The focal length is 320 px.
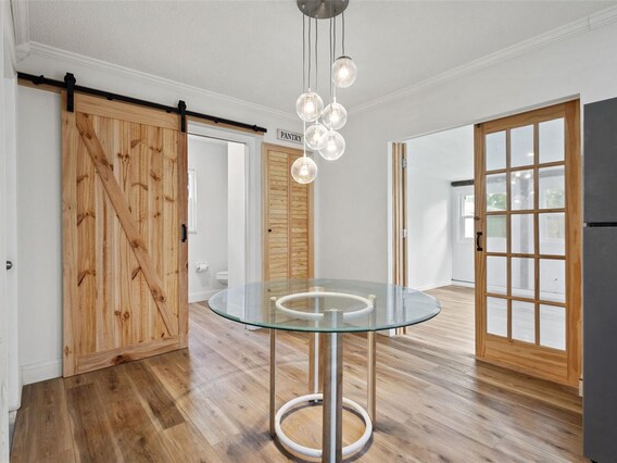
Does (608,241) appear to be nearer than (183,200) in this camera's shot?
Yes

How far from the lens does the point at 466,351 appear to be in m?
2.98

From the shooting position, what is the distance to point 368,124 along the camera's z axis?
12.0 ft

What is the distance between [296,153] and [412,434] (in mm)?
3156

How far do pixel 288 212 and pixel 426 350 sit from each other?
213 centimetres

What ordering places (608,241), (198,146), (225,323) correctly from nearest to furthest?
(608,241) → (225,323) → (198,146)

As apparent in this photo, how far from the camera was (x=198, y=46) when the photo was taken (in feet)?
8.07

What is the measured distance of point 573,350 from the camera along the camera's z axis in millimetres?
2292

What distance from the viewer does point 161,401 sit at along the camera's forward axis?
7.08ft

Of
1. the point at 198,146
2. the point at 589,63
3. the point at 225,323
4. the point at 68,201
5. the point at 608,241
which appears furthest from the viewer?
the point at 198,146

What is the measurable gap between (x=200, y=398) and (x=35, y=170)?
2.08 meters

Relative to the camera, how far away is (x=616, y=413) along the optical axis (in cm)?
144

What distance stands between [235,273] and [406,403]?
2614 mm

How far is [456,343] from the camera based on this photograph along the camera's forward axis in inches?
126

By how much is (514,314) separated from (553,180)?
1.11 meters

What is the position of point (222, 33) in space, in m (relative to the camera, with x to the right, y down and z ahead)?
(-0.61, -1.40, 2.30)

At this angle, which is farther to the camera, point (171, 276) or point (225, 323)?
point (225, 323)

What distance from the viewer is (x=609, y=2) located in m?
1.95

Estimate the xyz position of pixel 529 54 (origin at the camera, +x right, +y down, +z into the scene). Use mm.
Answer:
(1677, -1337, 2411)

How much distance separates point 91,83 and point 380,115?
8.87 ft

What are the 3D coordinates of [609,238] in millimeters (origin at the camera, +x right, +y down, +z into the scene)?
(1400, 33, 1468)

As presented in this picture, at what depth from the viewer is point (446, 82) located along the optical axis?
9.54ft

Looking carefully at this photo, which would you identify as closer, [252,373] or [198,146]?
[252,373]
